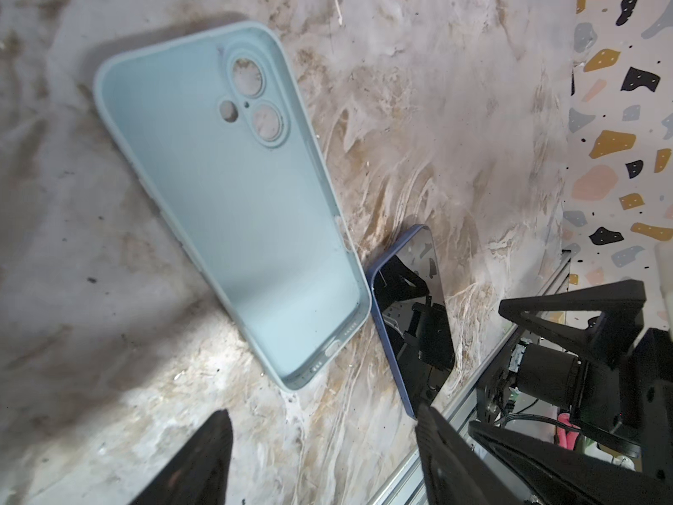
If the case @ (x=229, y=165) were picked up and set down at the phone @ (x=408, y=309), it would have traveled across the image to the right.
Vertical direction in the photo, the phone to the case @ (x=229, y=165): up.
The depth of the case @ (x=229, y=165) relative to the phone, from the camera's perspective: closer.
